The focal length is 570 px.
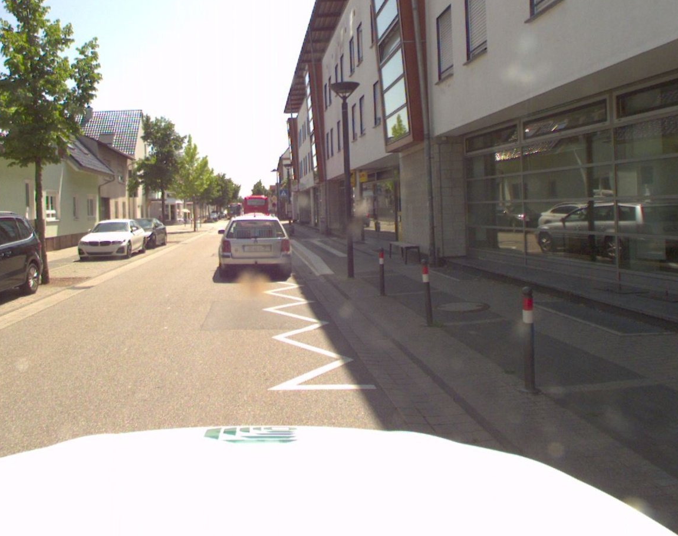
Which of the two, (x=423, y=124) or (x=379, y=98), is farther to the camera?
(x=379, y=98)

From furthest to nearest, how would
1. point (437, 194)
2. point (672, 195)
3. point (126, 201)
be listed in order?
point (126, 201)
point (437, 194)
point (672, 195)

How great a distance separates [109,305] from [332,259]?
815 centimetres

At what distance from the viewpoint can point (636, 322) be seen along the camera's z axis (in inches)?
288

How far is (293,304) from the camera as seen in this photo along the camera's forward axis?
943 cm

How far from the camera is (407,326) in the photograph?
765 centimetres

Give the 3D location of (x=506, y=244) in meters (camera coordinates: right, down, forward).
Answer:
(3.81, -0.61, 14.48)

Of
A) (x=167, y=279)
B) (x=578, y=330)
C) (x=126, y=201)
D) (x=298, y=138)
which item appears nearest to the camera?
(x=578, y=330)

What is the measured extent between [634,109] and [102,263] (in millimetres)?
15229

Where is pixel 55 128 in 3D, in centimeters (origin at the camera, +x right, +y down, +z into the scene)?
(-718, -343, 1317)

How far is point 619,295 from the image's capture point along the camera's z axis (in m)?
8.31

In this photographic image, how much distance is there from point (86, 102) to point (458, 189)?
30.9 feet

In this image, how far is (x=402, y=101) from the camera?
16565mm

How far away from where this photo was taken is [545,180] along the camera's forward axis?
35.0m

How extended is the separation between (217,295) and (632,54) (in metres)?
7.21

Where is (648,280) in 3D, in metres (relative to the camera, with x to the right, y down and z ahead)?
(4.09, 0.12, 8.72)

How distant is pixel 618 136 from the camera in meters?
9.08

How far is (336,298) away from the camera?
1038cm

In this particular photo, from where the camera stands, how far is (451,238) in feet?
46.2

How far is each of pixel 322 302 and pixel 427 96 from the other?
6560mm

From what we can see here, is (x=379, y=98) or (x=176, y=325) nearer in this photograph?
(x=176, y=325)

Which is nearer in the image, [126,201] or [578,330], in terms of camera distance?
[578,330]

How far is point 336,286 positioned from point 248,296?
2059 millimetres
